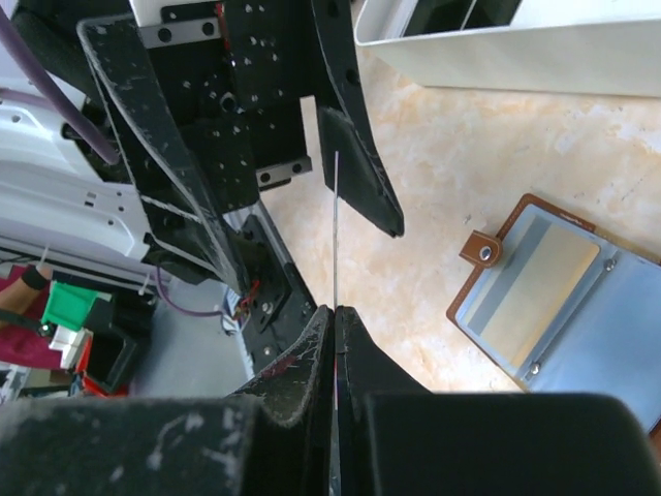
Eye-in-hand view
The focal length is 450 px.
The distance from the camera to pixel (602, 271) comes out to 23.6 centimeters.
Relative to pixel (172, 131), pixel (527, 279) is further back by 9.0 centimeters.
By my estimate, pixel (554, 167) is 29.1 centimeters from the camera.
In this image, the depth of pixel (655, 57) is roughly 21.2 centimeters.
In this photo, of pixel (193, 20) and pixel (134, 302), the more distant one is pixel (134, 302).
